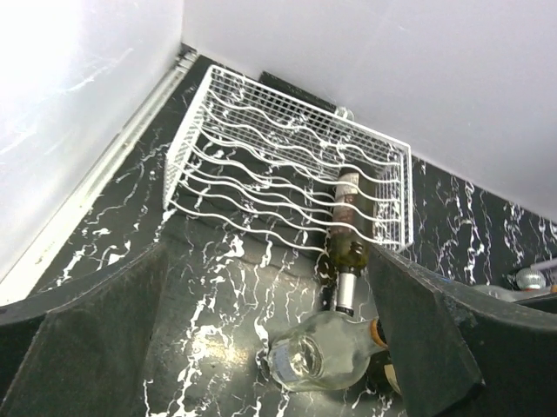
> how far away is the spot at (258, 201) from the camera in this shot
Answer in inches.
24.7 in
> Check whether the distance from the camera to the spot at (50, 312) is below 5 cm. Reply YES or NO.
NO
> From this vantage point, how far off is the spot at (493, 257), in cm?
75.0 cm
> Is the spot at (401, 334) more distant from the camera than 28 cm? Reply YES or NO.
NO
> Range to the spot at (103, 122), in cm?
57.7 cm
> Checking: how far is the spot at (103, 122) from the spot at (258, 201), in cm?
29.8 cm
